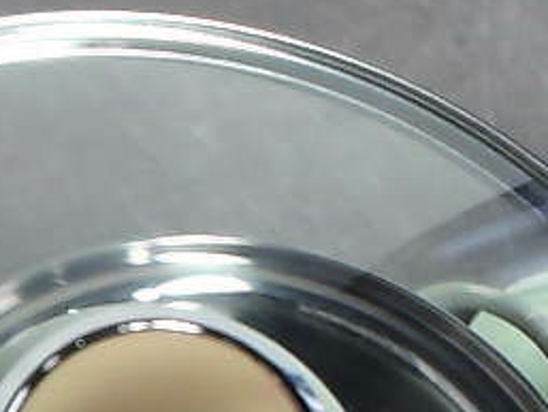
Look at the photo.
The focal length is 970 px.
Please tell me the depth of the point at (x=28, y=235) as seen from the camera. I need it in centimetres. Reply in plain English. The depth of the point at (x=28, y=235) is 50.1 cm.
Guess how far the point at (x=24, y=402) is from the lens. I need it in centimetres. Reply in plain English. From the lens, the point at (x=24, y=402) is about 10.5 cm away.
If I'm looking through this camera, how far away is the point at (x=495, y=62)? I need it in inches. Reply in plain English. From the lens, the point at (x=495, y=62) is about 27.0 in away.
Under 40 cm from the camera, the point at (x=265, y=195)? No
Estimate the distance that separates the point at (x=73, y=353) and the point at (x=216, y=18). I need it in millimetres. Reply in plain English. The straight-line distance between the point at (x=73, y=353) and the point at (x=216, y=18) is 592 mm.
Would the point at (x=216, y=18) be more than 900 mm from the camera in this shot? No
